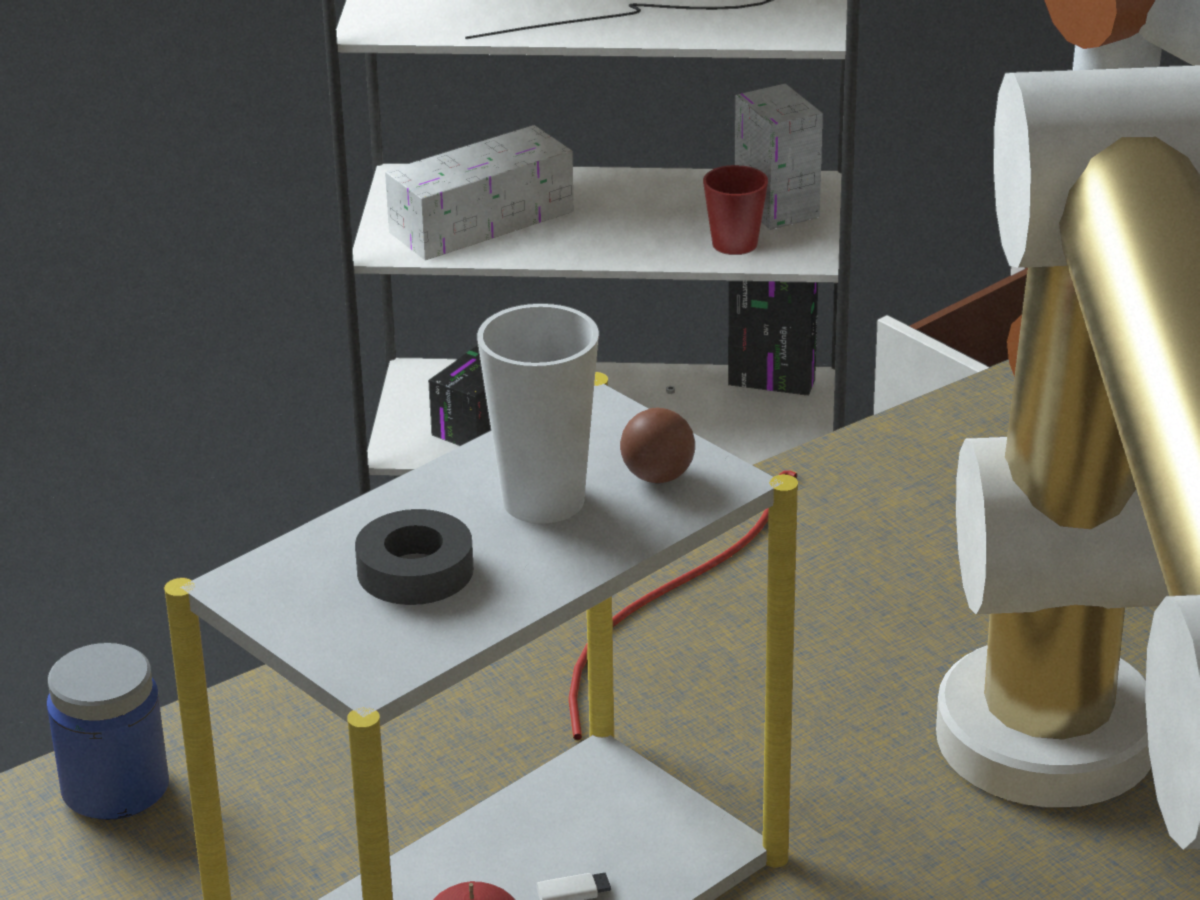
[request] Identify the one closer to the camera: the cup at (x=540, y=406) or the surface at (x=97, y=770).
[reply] the cup at (x=540, y=406)
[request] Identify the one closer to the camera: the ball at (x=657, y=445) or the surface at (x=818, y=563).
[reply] the ball at (x=657, y=445)
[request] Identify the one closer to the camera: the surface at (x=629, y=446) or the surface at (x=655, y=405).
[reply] the surface at (x=629, y=446)
